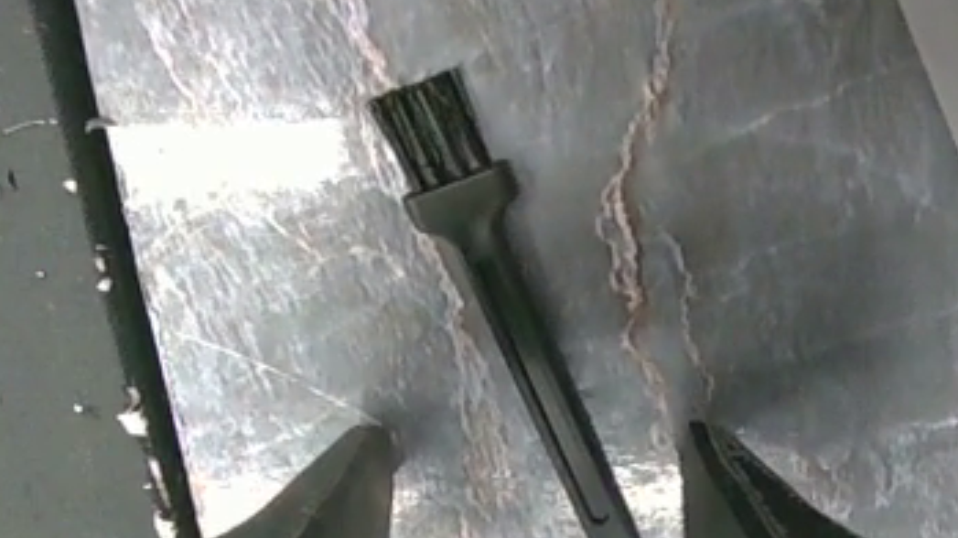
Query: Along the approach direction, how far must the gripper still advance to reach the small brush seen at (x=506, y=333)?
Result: Approximately 0.009 m
